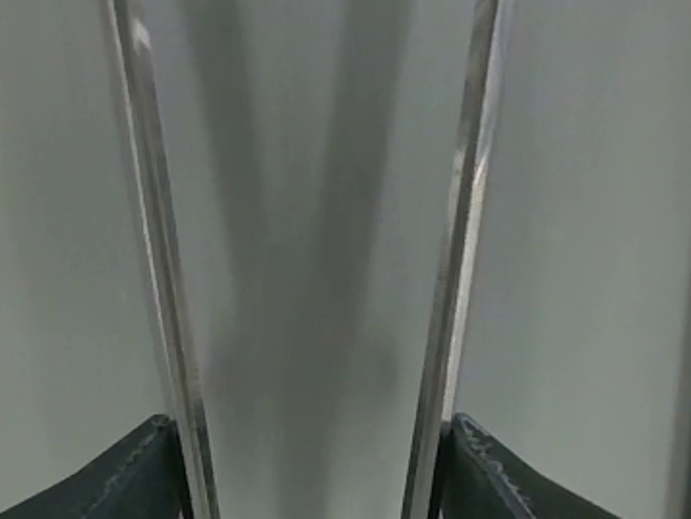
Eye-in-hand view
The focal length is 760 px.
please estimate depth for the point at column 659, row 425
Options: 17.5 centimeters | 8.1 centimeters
17.5 centimeters

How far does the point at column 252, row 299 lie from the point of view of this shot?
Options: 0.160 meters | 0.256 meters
0.160 meters

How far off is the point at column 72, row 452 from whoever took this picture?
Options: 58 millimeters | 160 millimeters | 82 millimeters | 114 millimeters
160 millimeters

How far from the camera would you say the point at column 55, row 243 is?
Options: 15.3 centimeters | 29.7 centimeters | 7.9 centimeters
15.3 centimeters

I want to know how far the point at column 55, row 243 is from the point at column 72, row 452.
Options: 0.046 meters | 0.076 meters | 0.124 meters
0.046 meters

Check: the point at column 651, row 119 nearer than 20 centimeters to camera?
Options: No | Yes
Yes

